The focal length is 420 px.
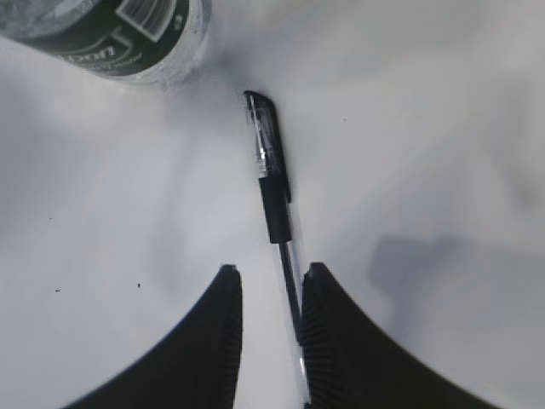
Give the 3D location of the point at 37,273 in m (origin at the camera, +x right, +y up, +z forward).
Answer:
(-0.117, -0.042, 0.208)

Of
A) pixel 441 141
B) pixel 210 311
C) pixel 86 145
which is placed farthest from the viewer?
pixel 86 145

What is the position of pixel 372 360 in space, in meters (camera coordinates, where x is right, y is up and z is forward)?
(0.017, -0.029, 0.072)

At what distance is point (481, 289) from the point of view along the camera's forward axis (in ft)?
0.598

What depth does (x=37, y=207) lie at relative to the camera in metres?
0.206

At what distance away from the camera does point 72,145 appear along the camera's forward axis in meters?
0.203

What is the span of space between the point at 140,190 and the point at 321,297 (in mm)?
131

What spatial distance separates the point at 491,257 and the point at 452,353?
4.5cm

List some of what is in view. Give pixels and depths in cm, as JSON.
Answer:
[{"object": "pen", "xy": [271, 183], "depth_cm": 18.4}, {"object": "bottle", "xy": [111, 34], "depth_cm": 13.2}]

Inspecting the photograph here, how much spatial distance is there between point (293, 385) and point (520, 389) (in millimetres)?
99

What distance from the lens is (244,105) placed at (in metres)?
0.191

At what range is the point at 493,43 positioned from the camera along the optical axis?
178 millimetres

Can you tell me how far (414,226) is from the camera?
18.5 cm

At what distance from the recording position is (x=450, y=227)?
183 millimetres

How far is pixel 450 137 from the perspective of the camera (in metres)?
0.182

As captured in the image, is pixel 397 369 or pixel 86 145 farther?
pixel 86 145

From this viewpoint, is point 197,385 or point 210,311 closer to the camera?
point 197,385

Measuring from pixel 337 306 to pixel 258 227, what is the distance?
104 millimetres
